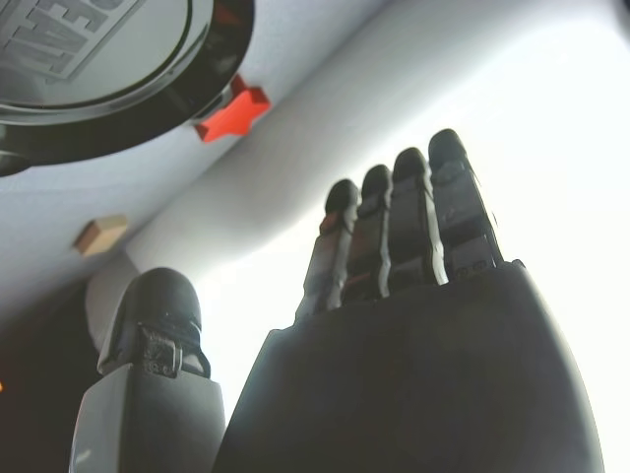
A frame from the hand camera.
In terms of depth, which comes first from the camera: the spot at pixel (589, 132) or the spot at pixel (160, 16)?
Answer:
The spot at pixel (160, 16), it seems.
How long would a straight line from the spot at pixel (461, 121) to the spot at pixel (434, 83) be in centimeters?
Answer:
My estimate is 3.5cm.
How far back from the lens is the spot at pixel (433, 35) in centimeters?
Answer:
About 22.9cm from the camera.
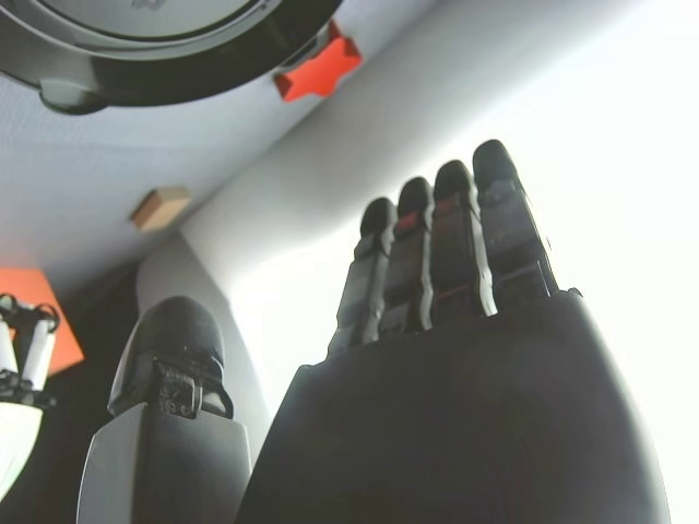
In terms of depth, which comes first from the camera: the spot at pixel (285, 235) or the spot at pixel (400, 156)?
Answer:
The spot at pixel (400, 156), it seems.
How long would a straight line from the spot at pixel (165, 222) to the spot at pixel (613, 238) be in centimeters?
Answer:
My estimate is 36.4cm.
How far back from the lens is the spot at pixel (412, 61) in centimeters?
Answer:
About 25.1cm from the camera.
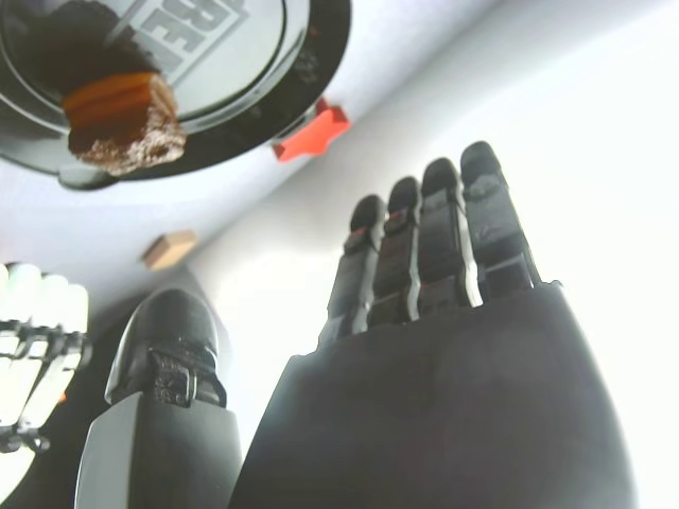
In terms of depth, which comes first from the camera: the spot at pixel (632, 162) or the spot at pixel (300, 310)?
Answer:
The spot at pixel (632, 162), it seems.
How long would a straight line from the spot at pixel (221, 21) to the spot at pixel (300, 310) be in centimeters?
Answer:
My estimate is 26.6cm.
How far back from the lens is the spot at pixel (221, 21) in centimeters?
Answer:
About 13.1cm from the camera.
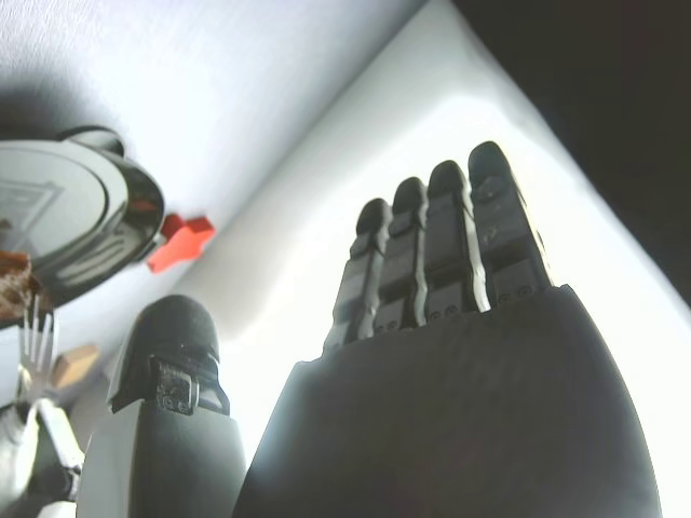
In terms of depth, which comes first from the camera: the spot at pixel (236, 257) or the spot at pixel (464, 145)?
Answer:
The spot at pixel (464, 145), it seems.
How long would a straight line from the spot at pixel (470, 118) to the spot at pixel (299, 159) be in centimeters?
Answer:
My estimate is 14.0cm.
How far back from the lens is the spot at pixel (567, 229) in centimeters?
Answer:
About 26.4cm from the camera.
